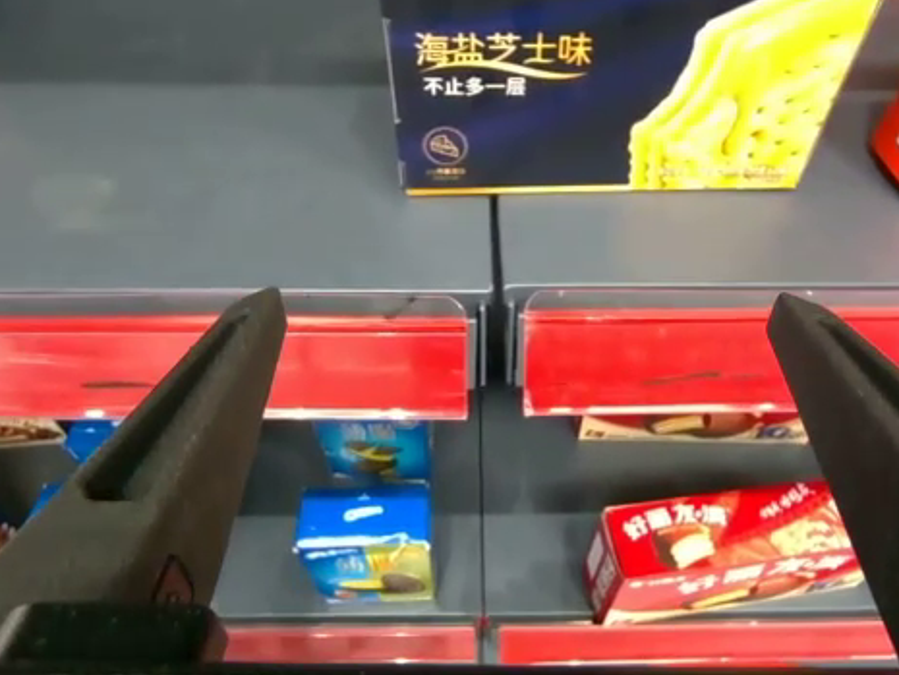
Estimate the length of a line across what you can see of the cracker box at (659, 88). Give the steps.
Actual size ~ 15.9 cm
Endpoints: (393, 88), (838, 88)
Apparent size = 838 - 393 = 445 px
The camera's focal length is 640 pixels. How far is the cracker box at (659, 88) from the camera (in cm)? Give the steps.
Distance = focal length * actual size / apparent size = 640 * 15.9 / 445 = 22.9 cm
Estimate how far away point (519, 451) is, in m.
0.628
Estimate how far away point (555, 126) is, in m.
0.234
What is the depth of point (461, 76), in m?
0.219
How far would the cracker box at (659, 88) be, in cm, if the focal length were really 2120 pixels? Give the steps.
Distance = focal length * actual size / apparent size = 2120 * 15.9 / 445 = 75.7 cm
